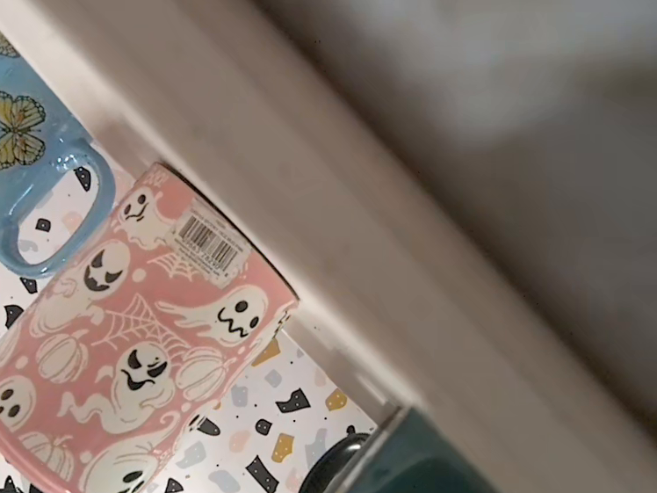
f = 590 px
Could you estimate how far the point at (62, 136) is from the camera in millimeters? 339 mm.
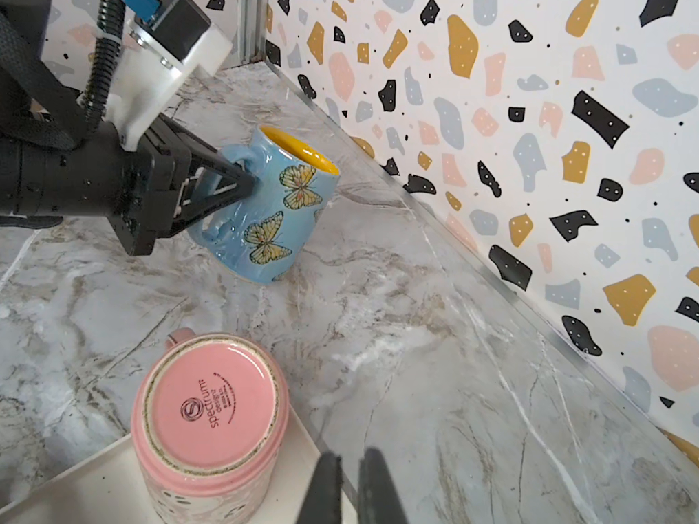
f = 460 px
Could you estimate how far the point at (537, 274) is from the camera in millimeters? 531 mm.
